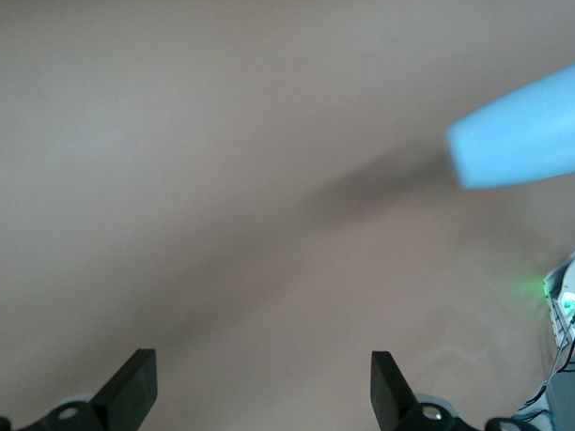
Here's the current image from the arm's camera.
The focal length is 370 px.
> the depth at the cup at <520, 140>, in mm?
The camera is separated from the cup at <520, 140> by 286 mm.
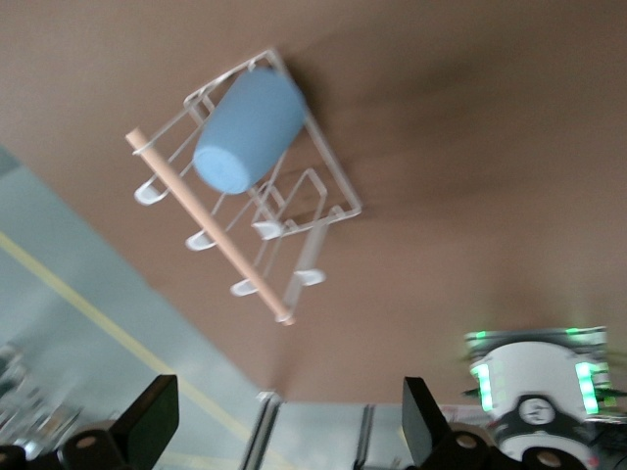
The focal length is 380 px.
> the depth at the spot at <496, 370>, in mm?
The camera is separated from the spot at <496, 370> by 626 mm.
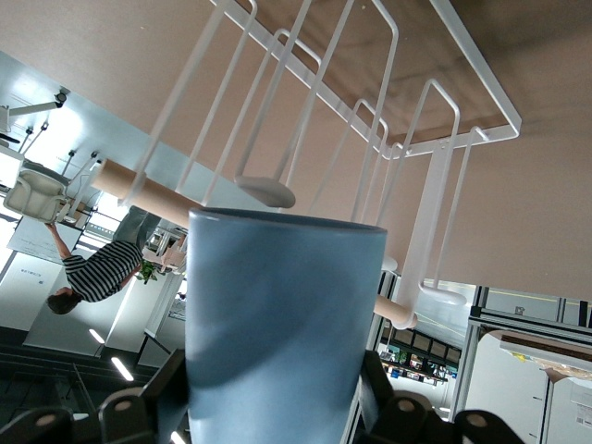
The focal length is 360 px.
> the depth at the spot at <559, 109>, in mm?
The camera is separated from the spot at <559, 109> by 260 mm.
